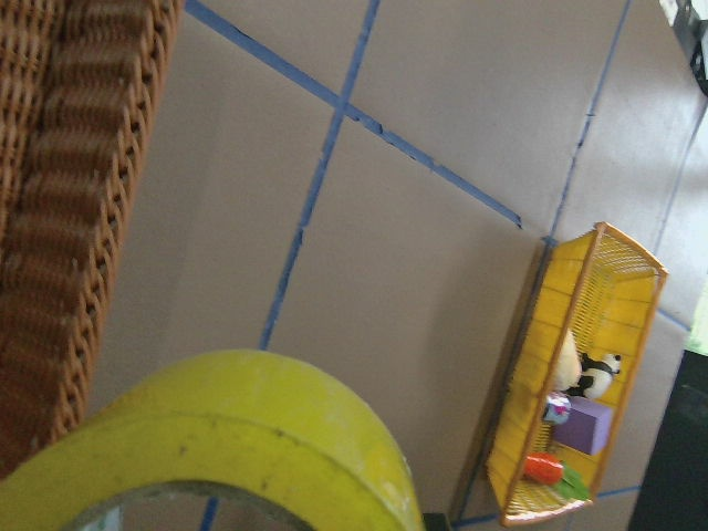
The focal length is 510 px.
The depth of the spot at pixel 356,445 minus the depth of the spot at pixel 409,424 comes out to -44.9cm.
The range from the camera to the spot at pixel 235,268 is 38.0cm.
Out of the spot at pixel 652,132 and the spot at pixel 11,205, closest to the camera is the spot at pixel 11,205.
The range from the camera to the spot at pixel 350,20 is 39.7cm.
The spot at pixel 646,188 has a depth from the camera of 87.3cm.
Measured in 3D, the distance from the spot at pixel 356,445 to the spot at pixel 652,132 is 90.5cm.
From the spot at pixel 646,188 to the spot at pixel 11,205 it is 91.2cm.
